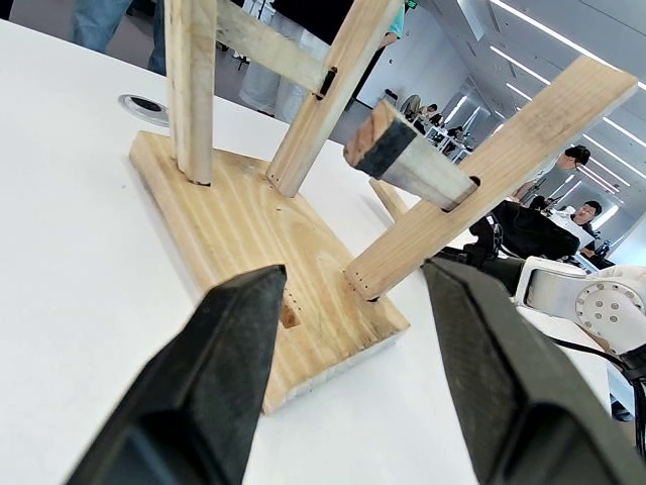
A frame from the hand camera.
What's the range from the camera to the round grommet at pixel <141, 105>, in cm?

34 centimeters

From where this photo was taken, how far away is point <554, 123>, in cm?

19 centimeters

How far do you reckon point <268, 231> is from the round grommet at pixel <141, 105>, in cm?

23 centimeters

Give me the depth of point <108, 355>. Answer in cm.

15 centimeters

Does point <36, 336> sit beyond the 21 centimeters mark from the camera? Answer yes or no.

no

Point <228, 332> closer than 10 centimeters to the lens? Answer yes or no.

yes

